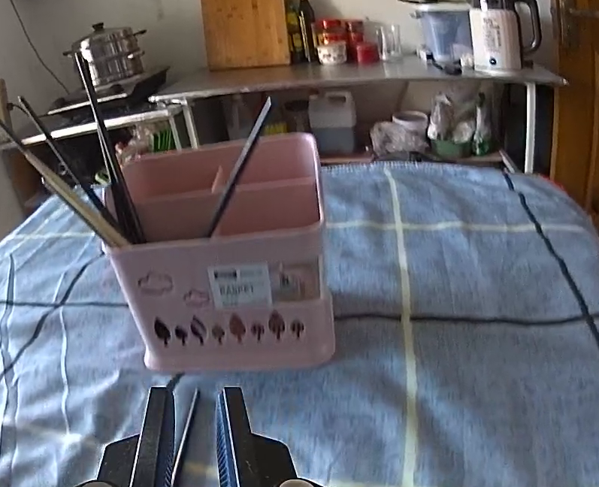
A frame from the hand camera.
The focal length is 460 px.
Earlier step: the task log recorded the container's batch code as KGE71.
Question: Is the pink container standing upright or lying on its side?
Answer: The pink container is standing upright.

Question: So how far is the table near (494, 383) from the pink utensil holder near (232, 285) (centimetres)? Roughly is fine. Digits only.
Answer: 19

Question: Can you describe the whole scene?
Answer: A pink divided container holding several thin sticks sits on a blue cloth with dark and pale lines, with the gripper's two jaws in front of it. Another thin stick lies on the cloth near the jaws. Behind, a counter holds a wooden board, bottles, jars and a kettle, with more containers and bags on a shelf below.

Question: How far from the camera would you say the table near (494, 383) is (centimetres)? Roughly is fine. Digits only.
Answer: 29

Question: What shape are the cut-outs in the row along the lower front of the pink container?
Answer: They are shaped like small trees or leaves on stems.

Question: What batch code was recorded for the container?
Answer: The recorded batch code was KGE71.

